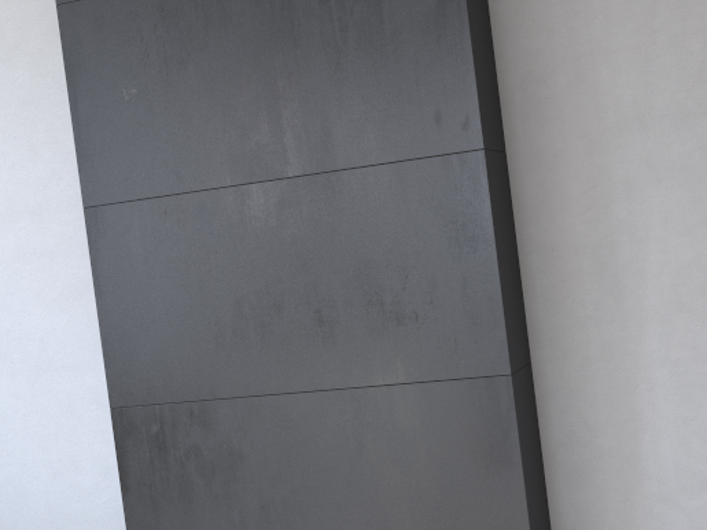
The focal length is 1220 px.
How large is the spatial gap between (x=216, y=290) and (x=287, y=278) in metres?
0.28

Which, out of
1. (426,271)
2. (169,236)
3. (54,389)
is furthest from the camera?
(54,389)

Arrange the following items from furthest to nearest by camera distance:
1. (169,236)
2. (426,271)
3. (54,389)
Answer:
(54,389) > (169,236) > (426,271)

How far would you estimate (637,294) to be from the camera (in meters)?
4.09

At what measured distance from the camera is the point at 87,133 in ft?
14.4

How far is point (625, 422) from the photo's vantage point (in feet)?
13.5

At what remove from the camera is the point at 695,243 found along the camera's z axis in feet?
13.2

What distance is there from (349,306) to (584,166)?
36.5 inches

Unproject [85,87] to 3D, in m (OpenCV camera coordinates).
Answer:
(-0.96, -0.64, 4.39)

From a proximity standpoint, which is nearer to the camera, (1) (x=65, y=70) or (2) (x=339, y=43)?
(2) (x=339, y=43)

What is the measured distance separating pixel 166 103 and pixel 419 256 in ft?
3.48

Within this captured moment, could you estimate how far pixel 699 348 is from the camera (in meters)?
4.03

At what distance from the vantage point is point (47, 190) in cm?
485

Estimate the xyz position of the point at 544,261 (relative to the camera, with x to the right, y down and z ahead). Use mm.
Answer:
(658, -11, 4191)

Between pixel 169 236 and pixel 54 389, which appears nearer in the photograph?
pixel 169 236

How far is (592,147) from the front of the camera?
4114mm

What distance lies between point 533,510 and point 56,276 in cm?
211

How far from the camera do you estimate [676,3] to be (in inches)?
157

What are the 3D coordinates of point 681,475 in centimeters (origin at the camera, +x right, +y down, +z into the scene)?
(111, 71, 407)

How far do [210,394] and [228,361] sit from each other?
140 millimetres

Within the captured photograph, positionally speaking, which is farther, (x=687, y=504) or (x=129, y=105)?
(x=129, y=105)

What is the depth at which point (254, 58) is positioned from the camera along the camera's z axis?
13.7ft

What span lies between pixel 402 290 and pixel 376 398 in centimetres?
38
